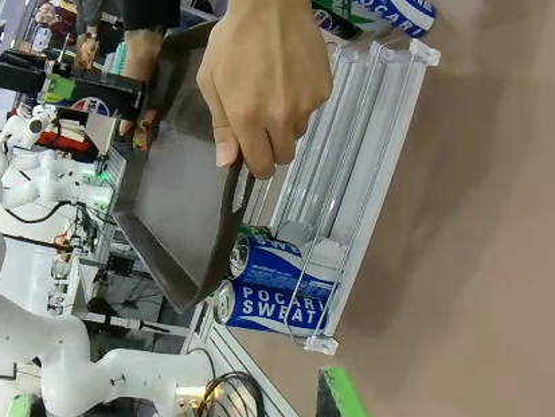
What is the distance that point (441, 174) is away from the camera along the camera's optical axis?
0.50m

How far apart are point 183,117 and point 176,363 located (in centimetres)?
66.0

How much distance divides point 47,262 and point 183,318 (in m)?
1.01

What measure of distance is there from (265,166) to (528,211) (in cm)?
23.8

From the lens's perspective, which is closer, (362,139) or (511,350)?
(511,350)

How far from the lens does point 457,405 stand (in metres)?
0.40

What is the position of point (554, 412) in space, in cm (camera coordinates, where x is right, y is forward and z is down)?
(22.7, 32.3, 15.3)

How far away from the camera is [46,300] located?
2704mm

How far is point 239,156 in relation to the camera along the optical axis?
0.40 metres

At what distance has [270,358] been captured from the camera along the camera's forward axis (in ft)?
2.21

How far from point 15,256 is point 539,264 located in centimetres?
310.4

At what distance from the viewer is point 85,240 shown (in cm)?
284.1

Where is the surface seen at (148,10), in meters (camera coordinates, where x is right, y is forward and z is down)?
(-0.187, 0.685, -0.306)

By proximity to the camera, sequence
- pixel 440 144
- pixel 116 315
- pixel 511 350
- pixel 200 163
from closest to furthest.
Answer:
pixel 511 350 → pixel 440 144 → pixel 200 163 → pixel 116 315

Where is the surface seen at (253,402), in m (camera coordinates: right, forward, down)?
(-0.043, 0.927, 0.389)

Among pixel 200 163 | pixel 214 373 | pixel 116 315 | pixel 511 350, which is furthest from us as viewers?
pixel 116 315

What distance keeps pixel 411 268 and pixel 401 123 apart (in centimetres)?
17.2

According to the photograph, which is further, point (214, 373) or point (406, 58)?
point (214, 373)

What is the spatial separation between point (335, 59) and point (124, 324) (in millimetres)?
2496

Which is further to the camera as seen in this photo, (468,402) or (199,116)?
(199,116)

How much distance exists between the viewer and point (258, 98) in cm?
36.1

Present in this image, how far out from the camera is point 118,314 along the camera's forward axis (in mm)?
3002

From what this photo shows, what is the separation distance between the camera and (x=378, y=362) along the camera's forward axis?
0.50 metres
